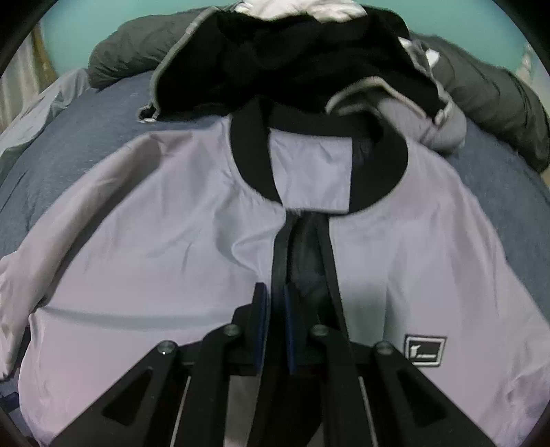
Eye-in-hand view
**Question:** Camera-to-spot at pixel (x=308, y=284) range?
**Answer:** about 0.139 meters

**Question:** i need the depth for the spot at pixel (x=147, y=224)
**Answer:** about 0.160 meters

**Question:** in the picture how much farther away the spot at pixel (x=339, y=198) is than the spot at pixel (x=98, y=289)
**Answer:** about 0.057 meters

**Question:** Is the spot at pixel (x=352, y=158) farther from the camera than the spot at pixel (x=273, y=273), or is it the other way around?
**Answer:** the spot at pixel (x=352, y=158)

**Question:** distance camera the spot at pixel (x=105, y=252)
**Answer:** about 0.140 meters

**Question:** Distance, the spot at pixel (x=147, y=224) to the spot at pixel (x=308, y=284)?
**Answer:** about 0.141 meters

